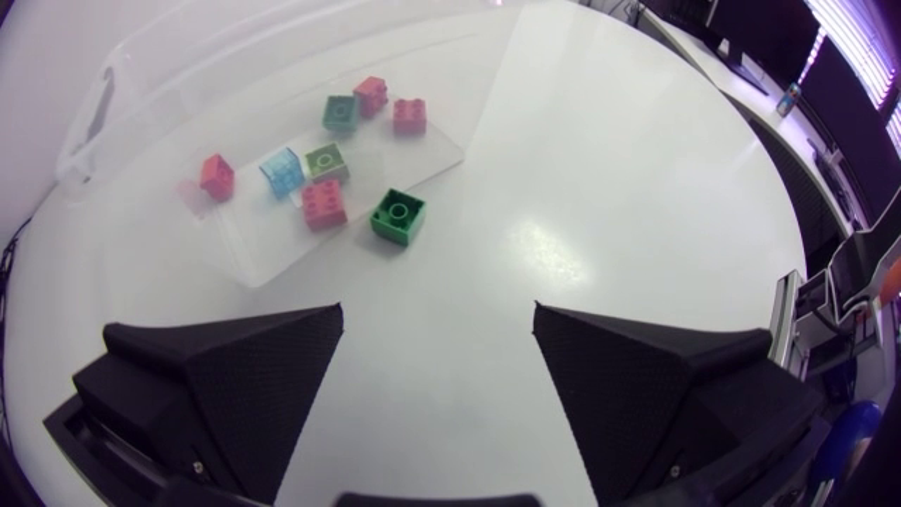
The width across the dark green square duplo brick at (399, 216) works out to 4 centimeters.
Of the dark green square duplo brick at (399, 216) and the blue brick at (283, 171), nearest the camera position is the blue brick.
In camera coordinates, the pink brick at (324, 202) has a depth of 20 centimeters.
